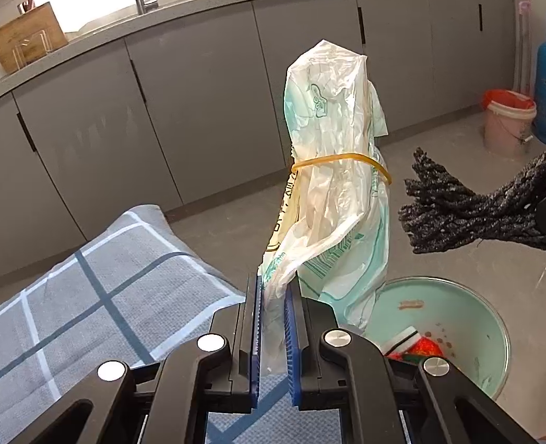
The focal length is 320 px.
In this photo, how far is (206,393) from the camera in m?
0.069

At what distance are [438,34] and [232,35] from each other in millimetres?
945

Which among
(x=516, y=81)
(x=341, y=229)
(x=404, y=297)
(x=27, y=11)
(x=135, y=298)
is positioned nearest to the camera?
(x=341, y=229)

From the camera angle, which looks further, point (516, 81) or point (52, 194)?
point (516, 81)

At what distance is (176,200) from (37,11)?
3.480 ft

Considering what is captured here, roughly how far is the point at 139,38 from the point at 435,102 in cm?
131.6

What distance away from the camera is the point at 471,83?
4.457ft

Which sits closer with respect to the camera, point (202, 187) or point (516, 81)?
point (202, 187)

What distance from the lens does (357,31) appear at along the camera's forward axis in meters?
1.027

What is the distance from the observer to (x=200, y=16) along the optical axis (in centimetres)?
83.3

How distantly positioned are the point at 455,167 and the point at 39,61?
1585 millimetres

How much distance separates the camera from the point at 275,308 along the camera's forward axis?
117 mm

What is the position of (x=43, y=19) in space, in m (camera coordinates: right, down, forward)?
(-0.981, -0.837, 0.905)

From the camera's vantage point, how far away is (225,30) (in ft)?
2.904

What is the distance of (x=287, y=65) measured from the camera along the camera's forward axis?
1.024 meters

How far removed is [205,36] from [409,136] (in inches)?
40.66

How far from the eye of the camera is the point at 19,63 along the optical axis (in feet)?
3.148

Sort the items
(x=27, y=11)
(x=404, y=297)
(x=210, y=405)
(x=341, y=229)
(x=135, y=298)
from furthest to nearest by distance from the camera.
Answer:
(x=27, y=11), (x=404, y=297), (x=135, y=298), (x=341, y=229), (x=210, y=405)

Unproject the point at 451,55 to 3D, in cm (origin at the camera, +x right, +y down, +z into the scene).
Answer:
(86.5, -77.9, 122.2)

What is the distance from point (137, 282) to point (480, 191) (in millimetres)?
1201

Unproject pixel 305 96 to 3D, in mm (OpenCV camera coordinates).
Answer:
(15, -58, 141)

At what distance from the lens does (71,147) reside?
0.909 meters

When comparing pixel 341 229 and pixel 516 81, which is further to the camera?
pixel 516 81
